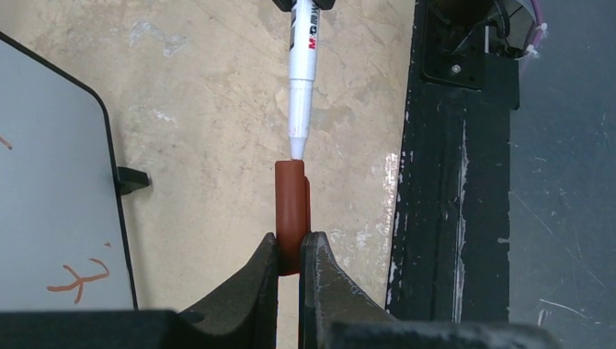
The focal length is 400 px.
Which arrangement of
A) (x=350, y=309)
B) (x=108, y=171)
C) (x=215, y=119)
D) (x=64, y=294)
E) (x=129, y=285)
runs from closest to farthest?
(x=350, y=309) < (x=64, y=294) < (x=129, y=285) < (x=108, y=171) < (x=215, y=119)

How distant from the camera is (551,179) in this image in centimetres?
39.3

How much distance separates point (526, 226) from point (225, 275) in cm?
28.5

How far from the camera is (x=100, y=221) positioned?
0.974 feet

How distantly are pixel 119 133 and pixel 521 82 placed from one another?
1.378 ft

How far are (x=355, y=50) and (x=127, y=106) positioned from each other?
0.237 metres

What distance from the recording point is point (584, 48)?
45.4cm

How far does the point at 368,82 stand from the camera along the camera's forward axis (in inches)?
16.31

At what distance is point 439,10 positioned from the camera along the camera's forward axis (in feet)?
1.409

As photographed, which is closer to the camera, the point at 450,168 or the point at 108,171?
the point at 108,171

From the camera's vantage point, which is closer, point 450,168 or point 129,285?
point 129,285

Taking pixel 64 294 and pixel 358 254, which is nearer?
pixel 64 294

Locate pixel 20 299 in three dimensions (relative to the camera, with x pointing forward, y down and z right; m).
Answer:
(0.212, 0.067, -0.153)

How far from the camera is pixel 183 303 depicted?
325mm

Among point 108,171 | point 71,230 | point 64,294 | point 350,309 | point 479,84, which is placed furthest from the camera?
point 479,84

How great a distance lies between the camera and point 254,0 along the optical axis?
0.432 meters

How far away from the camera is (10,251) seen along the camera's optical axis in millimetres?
216

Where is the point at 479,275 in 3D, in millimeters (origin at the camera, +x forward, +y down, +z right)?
(353, 92, 156)

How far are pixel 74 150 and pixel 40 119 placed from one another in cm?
3.2

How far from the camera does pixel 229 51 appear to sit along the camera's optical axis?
408 mm

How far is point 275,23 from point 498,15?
0.816 feet

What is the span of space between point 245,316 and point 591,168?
0.453 meters

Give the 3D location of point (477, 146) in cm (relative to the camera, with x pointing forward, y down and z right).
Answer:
(39.6, -2.8, 17.3)
